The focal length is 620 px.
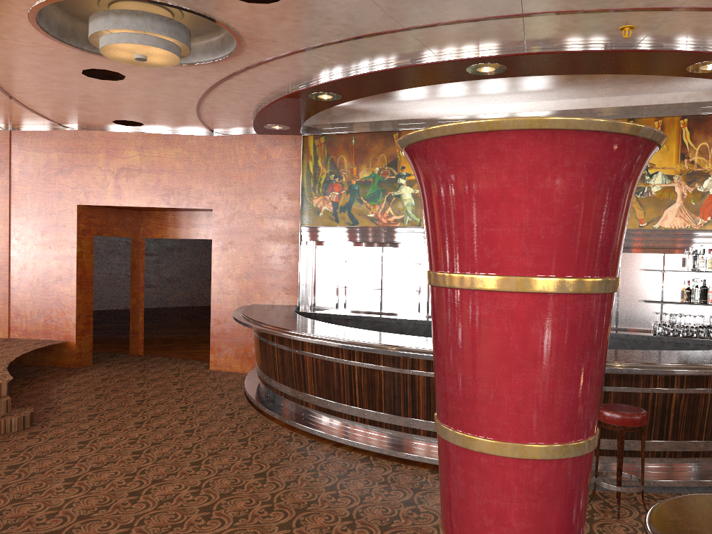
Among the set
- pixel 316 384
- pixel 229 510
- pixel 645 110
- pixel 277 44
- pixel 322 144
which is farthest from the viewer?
pixel 322 144

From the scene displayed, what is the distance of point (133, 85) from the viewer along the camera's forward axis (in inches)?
264

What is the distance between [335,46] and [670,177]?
445cm

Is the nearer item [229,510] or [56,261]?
[229,510]

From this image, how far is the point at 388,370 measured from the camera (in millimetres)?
5607

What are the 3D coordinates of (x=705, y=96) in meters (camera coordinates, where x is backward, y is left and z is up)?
(-7.06, -4.00, 2.05)

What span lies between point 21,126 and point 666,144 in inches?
351

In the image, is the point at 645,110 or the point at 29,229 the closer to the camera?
the point at 645,110

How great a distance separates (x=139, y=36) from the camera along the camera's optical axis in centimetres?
482

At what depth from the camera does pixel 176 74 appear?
624 cm

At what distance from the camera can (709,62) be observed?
523 centimetres

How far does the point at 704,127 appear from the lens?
23.4 feet

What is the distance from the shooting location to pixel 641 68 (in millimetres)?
5439

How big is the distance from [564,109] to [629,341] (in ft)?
9.60

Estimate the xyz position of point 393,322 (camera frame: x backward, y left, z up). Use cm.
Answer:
(-837, -51, -64)

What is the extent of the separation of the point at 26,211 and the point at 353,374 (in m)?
6.36

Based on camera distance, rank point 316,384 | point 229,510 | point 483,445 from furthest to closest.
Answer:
point 316,384, point 229,510, point 483,445

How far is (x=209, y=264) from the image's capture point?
2038cm

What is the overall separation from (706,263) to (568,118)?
291 inches

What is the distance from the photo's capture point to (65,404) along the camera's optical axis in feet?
23.5

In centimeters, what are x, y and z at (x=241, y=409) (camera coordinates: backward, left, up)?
(-712, 132, -155)

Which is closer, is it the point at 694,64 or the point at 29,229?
the point at 694,64

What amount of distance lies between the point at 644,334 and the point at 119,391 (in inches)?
256
